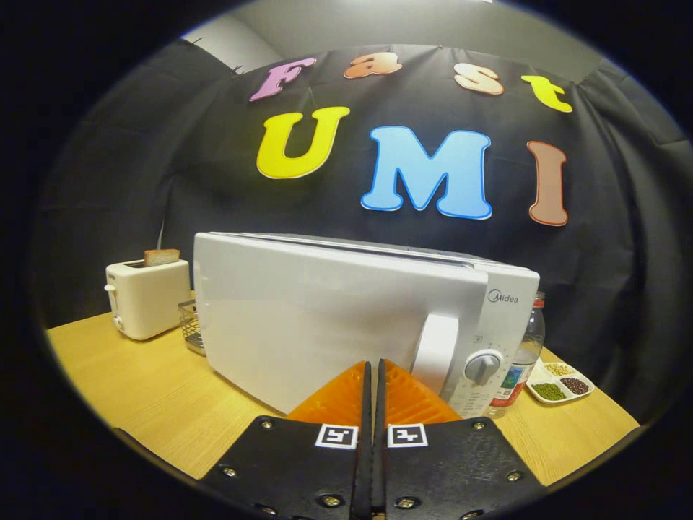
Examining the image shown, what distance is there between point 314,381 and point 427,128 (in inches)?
27.49

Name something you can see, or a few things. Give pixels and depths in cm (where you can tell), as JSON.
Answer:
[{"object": "wire basket", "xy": [191, 326]}, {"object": "white toaster", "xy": [146, 297]}, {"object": "round dial", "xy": [484, 366], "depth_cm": 16.7}, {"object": "bottle", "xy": [526, 354], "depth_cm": 18.6}, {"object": "white microwave", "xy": [315, 318], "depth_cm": 16.3}, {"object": "wooden table", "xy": [143, 390]}]

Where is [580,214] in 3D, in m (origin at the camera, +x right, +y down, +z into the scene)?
(0.665, -0.170, 0.420)

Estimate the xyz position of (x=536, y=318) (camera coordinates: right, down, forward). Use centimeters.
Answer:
(20.3, 7.2, 18.8)

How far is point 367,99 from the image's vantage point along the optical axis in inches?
23.29

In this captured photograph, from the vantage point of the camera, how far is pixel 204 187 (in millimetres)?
731

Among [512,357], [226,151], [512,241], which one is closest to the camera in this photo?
[512,357]

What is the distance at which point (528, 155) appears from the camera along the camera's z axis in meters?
0.455

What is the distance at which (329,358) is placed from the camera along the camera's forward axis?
162 millimetres

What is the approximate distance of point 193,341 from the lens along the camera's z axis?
14.53 inches

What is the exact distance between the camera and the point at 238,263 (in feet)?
0.647

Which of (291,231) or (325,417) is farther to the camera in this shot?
(291,231)

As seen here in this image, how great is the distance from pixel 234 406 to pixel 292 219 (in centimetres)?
55.8

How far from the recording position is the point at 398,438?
5.7 cm

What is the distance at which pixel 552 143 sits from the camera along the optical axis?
1.392 feet

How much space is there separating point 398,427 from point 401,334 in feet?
0.255

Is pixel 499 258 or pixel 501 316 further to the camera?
pixel 499 258

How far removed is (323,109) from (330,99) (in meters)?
0.062
